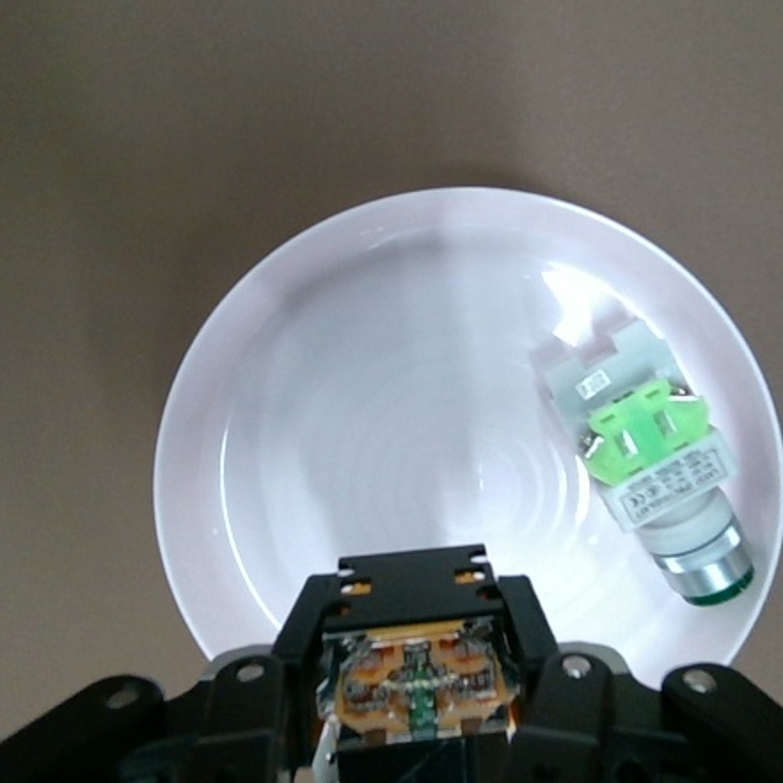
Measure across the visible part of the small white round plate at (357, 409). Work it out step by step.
True size ≈ 17.7 cm
Edges: (166, 410), (782, 450)
Size in the image = √((782 - 166)² + (450 - 410)²) = 617 px
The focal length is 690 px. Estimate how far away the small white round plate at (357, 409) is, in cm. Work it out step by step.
Depth = focal length × true size / size in the image = 690 × 17.7 / 617 = 19.8 cm
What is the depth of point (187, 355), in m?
0.194
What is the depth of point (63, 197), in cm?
20.6
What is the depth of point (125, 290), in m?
0.210
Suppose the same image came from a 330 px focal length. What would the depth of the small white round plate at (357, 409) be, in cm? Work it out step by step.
Depth = focal length × true size / size in the image = 330 × 17.7 / 617 = 9.5 cm
